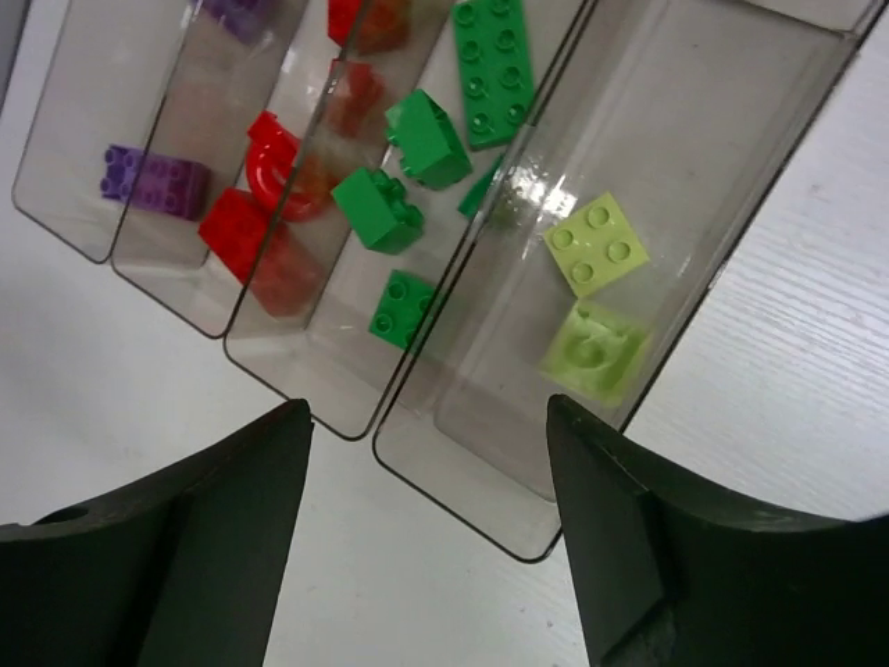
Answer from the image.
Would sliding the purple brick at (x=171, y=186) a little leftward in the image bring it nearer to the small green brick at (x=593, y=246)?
no

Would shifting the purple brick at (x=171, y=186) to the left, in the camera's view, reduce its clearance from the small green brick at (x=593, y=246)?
no

